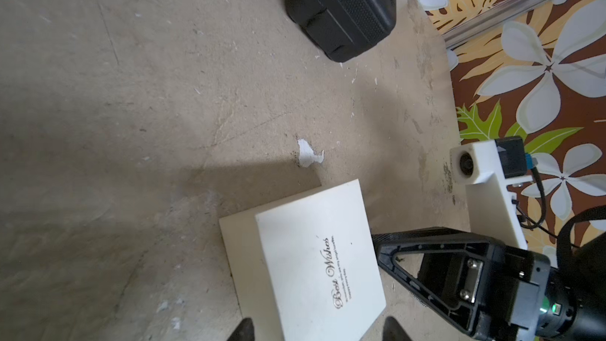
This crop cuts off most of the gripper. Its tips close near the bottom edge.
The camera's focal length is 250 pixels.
- Compared with the jaws, is the white paint fleck located at x=308, y=157 on the left or the right? Answer in JSON.
- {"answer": "left"}
- Tell me the along-axis distance from the gripper's tips to the white paint fleck located at x=308, y=157. Answer in centimeters. Answer in JSON.
- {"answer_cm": 12.5}
